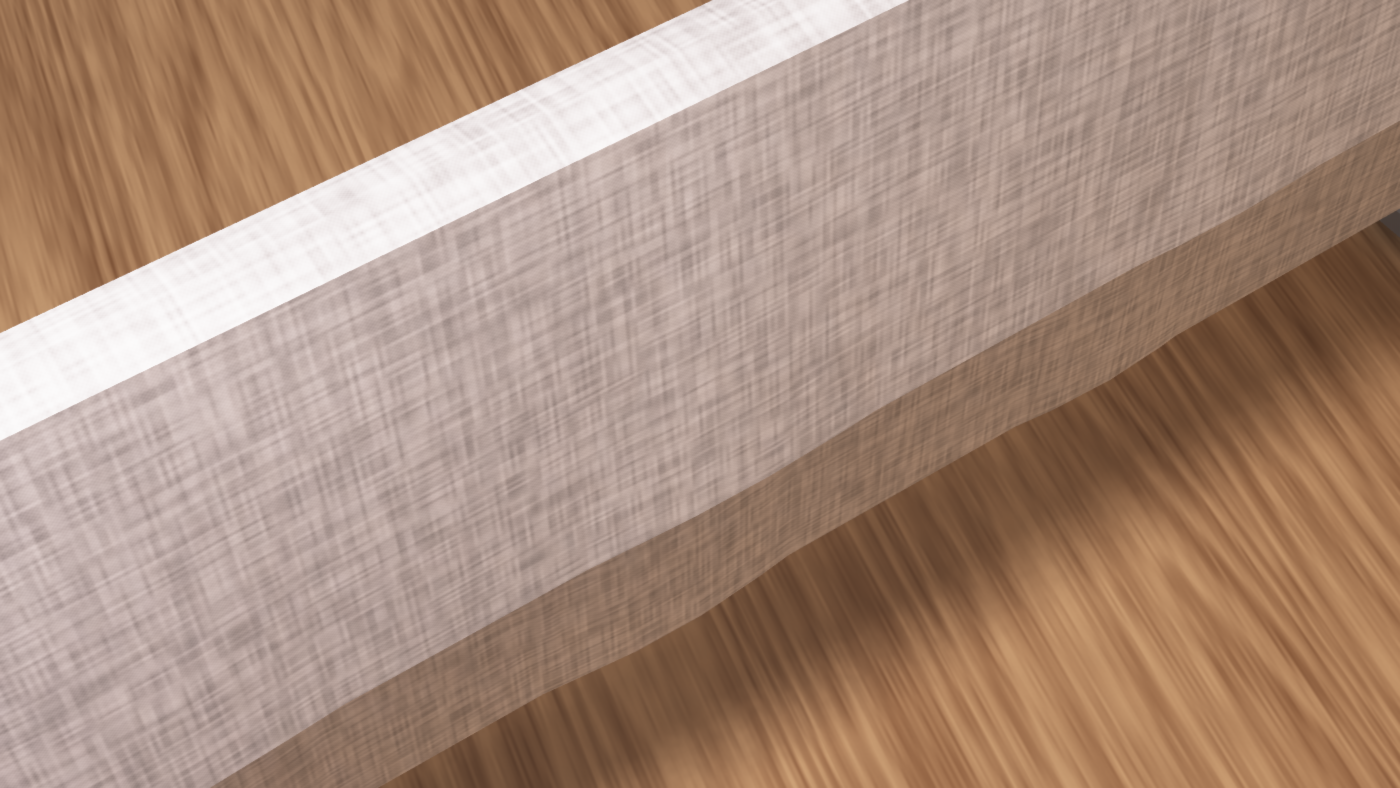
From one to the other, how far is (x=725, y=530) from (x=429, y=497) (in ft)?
0.400

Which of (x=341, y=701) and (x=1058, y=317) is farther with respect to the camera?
(x=1058, y=317)

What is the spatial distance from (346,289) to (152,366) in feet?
0.097

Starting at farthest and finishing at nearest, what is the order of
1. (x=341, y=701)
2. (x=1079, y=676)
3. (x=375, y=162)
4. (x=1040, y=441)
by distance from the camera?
(x=1040, y=441)
(x=1079, y=676)
(x=341, y=701)
(x=375, y=162)

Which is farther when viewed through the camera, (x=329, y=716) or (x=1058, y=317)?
(x=1058, y=317)

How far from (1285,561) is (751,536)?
176mm

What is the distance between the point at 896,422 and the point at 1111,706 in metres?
0.119

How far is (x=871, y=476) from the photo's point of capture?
0.496 meters

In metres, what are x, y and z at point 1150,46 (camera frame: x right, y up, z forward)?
(0.080, 0.061, 0.395)

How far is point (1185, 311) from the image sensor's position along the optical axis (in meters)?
0.530

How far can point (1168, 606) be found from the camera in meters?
0.576

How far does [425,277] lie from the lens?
0.325m

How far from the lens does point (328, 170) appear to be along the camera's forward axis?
678 millimetres

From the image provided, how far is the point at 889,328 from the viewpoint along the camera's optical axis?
1.331ft

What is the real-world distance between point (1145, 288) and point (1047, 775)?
0.125 m

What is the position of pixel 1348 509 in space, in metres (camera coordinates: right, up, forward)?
(0.172, -0.031, 0.594)

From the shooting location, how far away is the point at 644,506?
397 mm

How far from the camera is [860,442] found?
482mm

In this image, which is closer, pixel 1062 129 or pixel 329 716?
pixel 1062 129

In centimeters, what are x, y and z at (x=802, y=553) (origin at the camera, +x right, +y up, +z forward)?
(2.7, -4.2, 58.8)

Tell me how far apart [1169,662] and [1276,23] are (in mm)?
205

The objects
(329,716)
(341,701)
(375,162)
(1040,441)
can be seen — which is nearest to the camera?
(375,162)

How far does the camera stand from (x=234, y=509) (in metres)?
0.334
